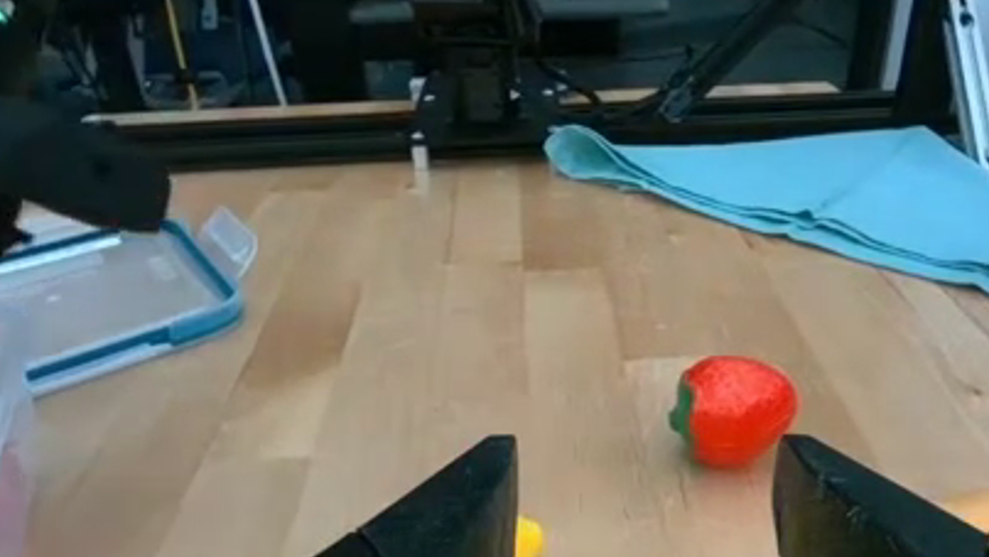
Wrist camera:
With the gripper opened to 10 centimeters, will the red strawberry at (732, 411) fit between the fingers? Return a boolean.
true

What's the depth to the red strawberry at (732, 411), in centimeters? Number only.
30.1

